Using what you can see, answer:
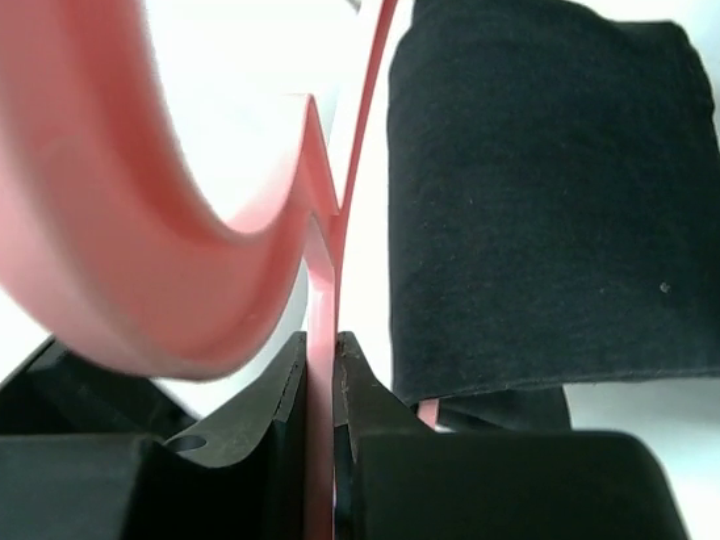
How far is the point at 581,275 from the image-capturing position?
8.24 inches

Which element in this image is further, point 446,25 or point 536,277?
point 446,25

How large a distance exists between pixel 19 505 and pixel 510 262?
0.202 meters

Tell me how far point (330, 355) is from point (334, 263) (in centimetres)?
2.4

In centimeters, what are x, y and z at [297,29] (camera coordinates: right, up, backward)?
(-8.4, 32.3, -69.6)

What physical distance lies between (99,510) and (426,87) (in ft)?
0.827

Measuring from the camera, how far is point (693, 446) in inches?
13.73

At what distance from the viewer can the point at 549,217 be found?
21.9cm

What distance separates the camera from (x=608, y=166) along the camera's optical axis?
0.746ft

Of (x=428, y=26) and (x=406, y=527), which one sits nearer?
(x=406, y=527)

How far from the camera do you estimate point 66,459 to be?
3.2 cm

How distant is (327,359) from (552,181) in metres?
0.150

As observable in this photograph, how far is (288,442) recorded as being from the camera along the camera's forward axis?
73 mm

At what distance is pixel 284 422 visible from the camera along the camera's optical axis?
3.26 inches

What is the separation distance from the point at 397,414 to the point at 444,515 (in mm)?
57

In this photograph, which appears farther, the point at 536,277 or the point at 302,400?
the point at 536,277

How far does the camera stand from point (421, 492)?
0.031 m

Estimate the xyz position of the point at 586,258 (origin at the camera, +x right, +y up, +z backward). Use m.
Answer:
(0.091, 0.005, -0.212)

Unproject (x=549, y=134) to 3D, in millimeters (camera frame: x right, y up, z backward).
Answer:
(84, 60, -232)

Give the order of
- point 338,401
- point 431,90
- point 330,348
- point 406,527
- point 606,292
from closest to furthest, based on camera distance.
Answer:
point 406,527 → point 338,401 → point 330,348 → point 606,292 → point 431,90

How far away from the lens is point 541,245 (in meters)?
0.215

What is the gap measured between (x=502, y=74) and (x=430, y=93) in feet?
0.112

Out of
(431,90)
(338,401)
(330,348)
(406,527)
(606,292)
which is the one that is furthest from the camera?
(431,90)
